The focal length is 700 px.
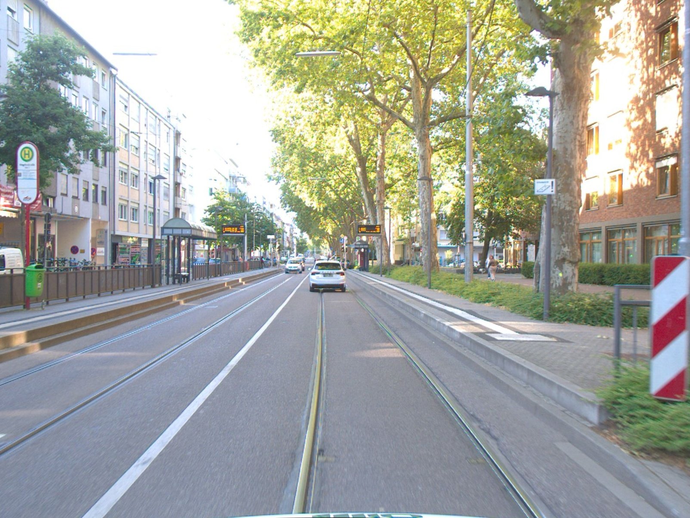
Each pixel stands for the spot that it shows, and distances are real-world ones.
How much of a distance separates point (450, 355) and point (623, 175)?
103 feet

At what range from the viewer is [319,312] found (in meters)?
19.7

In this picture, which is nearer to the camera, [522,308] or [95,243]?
[522,308]

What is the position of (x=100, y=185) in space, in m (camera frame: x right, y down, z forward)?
(-17.94, -5.12, 50.69)

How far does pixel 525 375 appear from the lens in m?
8.04

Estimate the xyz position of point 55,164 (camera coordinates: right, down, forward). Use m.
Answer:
(-11.40, -3.56, 27.20)

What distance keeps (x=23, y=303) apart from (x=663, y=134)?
2958 centimetres

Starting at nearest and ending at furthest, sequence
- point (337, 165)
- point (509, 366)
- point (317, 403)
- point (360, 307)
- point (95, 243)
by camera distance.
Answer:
point (317, 403)
point (509, 366)
point (360, 307)
point (95, 243)
point (337, 165)

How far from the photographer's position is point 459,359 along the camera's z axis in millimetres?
10416

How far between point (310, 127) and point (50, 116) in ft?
105

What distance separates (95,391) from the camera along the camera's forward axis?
317 inches

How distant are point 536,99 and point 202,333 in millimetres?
8331

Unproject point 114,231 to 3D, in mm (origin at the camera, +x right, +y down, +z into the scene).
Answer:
(-17776, -2058, 53403)

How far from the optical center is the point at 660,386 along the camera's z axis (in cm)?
522

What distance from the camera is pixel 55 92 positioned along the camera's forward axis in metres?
29.6

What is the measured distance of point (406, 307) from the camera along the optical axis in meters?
19.2

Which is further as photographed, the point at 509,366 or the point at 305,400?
the point at 509,366

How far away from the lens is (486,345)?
991 centimetres

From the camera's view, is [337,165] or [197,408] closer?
[197,408]

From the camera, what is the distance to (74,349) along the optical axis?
37.8ft

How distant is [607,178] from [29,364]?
36725 mm

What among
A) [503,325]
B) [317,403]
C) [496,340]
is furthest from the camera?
[503,325]

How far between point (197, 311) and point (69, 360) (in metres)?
9.95
